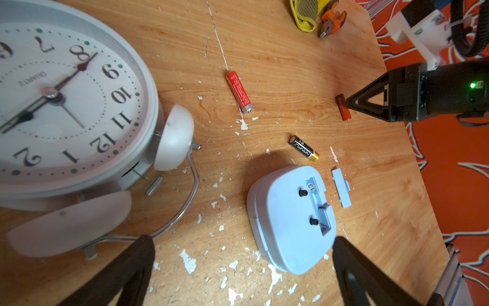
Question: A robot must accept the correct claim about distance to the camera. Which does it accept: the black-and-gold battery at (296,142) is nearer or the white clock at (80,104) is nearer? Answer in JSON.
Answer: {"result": "the white clock is nearer"}

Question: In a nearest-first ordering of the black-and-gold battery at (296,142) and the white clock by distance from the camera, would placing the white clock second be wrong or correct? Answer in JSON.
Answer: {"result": "wrong"}

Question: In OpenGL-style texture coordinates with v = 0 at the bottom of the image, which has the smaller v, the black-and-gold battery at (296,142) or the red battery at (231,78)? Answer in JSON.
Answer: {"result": "the black-and-gold battery"}

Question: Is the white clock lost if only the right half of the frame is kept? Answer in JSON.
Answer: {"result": "yes"}

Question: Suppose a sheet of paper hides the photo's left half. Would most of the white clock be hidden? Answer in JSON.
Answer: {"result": "yes"}

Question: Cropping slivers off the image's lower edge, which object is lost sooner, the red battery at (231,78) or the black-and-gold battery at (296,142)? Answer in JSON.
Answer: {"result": "the black-and-gold battery"}

